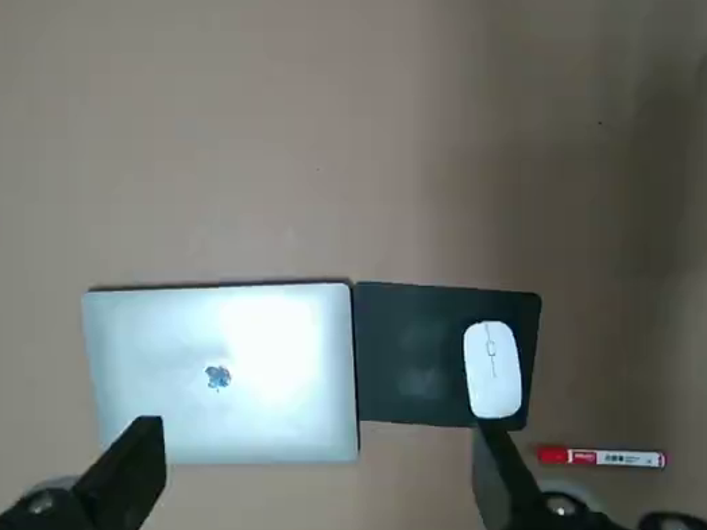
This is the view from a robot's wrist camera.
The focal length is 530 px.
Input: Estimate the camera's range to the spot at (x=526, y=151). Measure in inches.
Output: 21.8 inches
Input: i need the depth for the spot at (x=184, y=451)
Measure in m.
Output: 0.614 meters
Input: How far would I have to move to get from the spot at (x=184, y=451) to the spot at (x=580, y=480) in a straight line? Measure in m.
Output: 0.466 meters
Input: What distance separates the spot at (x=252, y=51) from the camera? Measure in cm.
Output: 54.5 centimeters
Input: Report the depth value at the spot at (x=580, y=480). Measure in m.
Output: 0.614 meters
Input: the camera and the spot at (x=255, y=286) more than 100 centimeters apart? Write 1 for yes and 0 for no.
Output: 0
